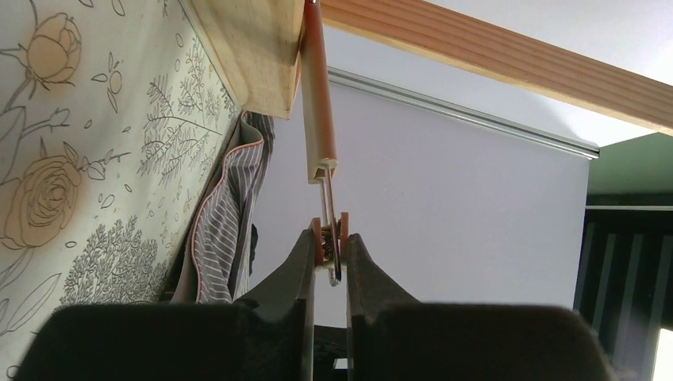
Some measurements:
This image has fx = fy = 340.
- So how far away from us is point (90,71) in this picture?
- Somewhere near 9.9 centimetres.
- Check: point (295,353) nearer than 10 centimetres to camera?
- Yes.
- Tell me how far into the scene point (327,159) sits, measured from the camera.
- Estimated at 14.8 centimetres.
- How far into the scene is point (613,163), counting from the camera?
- Somewhere near 178.9 centimetres.
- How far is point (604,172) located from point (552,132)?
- They're about 122.3 centimetres apart.
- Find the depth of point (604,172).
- Approximately 187.3 centimetres.
